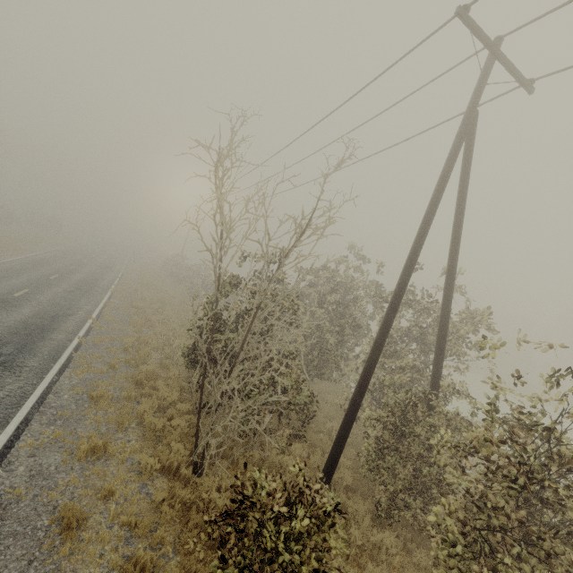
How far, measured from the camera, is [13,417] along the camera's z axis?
707cm

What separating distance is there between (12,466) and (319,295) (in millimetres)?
11609

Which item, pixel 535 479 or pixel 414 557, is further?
pixel 414 557

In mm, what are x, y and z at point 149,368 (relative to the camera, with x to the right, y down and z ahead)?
(-5209, 3125, 10930)

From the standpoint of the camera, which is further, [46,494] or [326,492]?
[46,494]

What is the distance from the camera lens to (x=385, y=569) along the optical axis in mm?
6141

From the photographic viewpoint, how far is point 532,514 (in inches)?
187

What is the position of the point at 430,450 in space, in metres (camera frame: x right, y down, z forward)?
(3.89, 4.45, 7.76)

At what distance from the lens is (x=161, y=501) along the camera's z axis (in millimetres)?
6285

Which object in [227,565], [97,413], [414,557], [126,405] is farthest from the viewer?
[126,405]

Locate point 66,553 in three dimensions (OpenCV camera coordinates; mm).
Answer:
(-3662, 4453, 4773)

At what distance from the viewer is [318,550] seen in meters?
4.27

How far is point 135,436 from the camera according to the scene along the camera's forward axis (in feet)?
26.1

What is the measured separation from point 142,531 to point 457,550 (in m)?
5.34

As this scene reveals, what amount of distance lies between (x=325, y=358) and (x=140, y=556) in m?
9.34

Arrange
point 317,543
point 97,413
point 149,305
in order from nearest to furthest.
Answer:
1. point 317,543
2. point 97,413
3. point 149,305

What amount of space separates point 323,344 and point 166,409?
7302 millimetres

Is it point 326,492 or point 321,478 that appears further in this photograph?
point 321,478

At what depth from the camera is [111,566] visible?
15.6 feet

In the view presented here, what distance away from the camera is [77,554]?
4.83 m

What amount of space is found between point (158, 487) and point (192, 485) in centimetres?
83

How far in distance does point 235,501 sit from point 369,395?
26.6 feet
